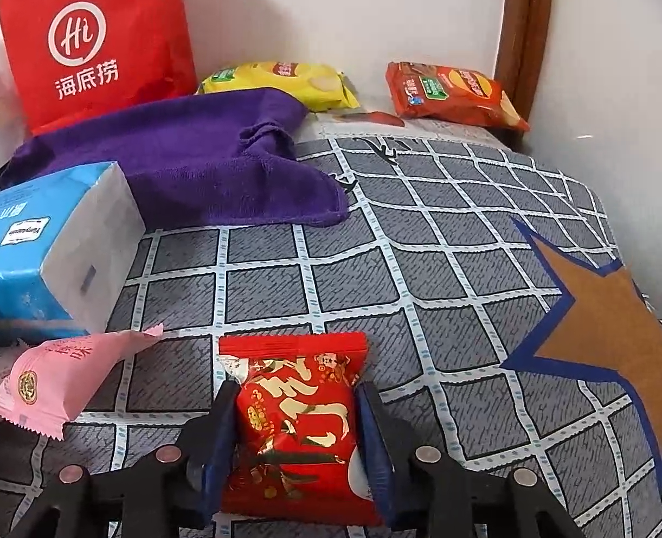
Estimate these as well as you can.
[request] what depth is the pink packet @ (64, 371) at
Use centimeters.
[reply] About 7.3 cm from the camera.
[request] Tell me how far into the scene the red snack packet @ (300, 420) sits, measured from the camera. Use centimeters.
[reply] It's about 8.9 cm away.
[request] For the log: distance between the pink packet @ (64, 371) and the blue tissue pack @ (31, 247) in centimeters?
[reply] It's about 6.0 cm.
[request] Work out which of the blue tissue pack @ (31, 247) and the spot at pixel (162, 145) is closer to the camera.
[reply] Pretty sure it's the blue tissue pack @ (31, 247).
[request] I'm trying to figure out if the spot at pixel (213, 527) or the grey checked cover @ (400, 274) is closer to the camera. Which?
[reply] The spot at pixel (213, 527), I think.
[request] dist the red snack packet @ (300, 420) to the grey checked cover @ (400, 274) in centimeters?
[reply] That's roughly 9.5 cm.
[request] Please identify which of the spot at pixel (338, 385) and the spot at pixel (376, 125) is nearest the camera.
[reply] The spot at pixel (338, 385), I think.
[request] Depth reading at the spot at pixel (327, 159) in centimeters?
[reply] About 24.9 cm.
